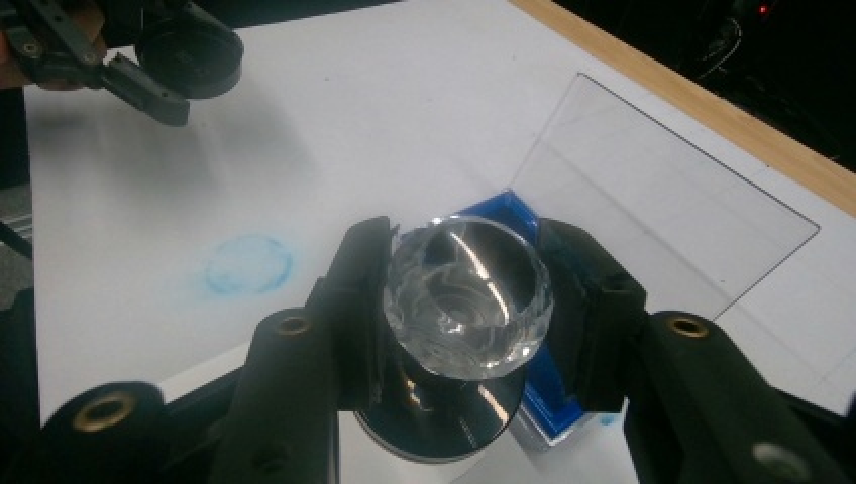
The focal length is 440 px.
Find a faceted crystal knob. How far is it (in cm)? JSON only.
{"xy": [467, 297], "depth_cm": 8.9}
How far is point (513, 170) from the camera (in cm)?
32.9
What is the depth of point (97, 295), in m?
0.237
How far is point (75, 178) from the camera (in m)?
0.293
